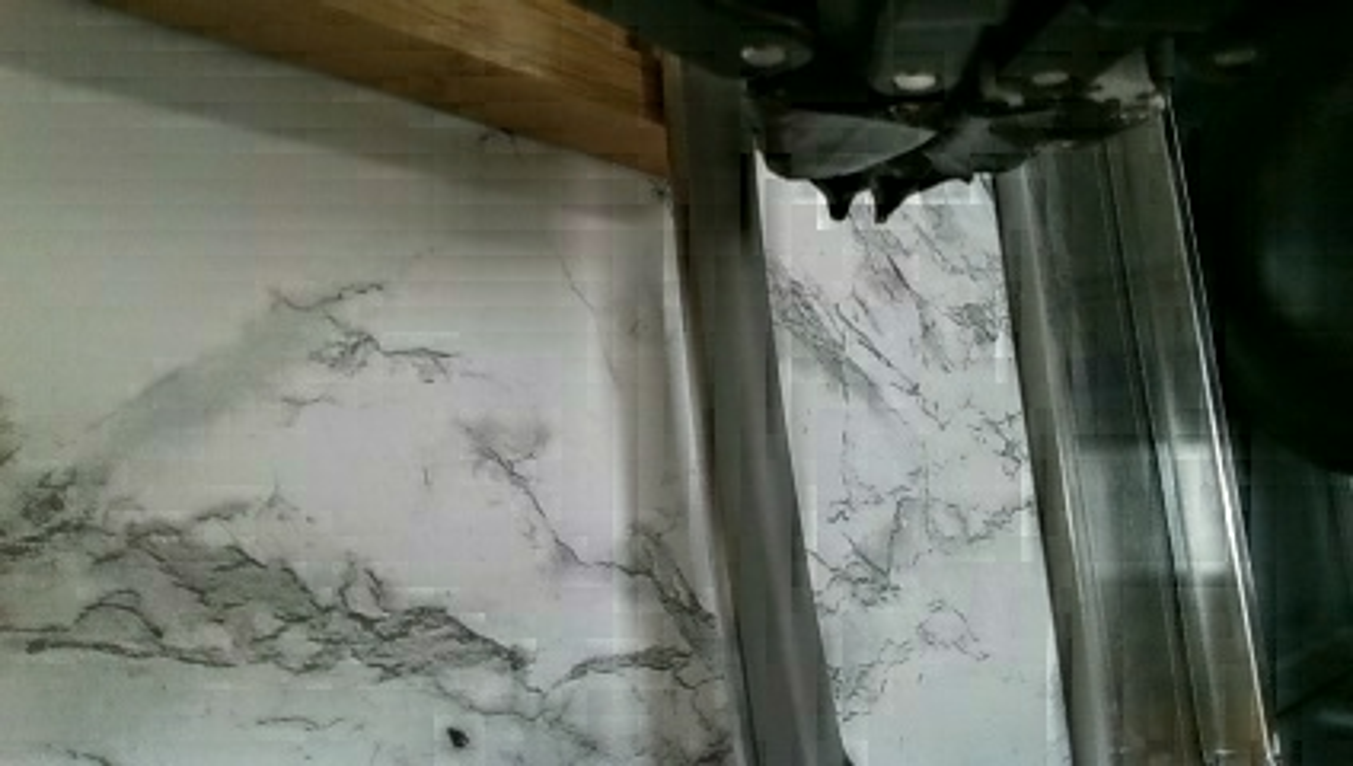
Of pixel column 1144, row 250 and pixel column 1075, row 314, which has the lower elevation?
pixel column 1075, row 314
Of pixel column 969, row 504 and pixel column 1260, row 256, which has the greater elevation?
pixel column 1260, row 256
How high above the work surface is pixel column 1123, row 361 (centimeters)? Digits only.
3
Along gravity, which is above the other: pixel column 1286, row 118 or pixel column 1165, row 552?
pixel column 1286, row 118
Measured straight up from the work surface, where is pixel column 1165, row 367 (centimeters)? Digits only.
4
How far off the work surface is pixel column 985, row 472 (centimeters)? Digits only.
0
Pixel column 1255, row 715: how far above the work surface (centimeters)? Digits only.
5
